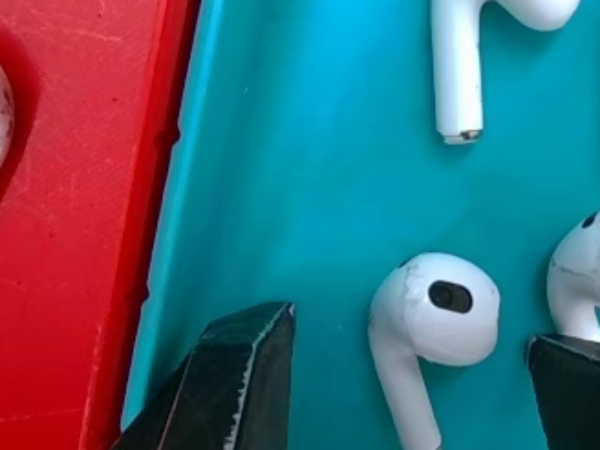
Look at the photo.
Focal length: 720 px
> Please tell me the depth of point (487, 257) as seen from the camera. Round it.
0.10m
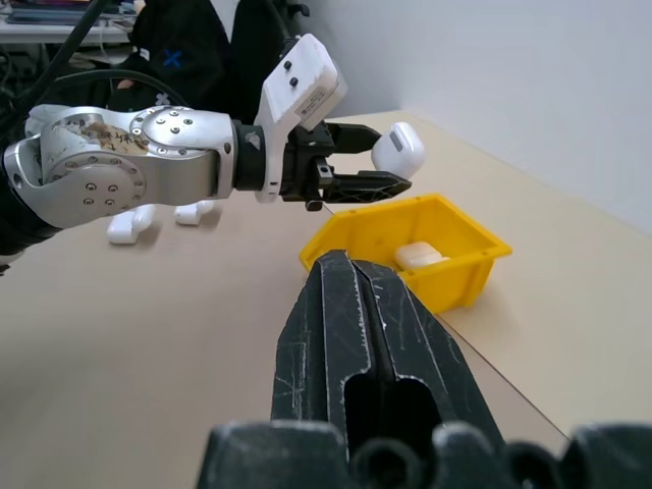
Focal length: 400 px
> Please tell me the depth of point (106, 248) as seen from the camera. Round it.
0.45m
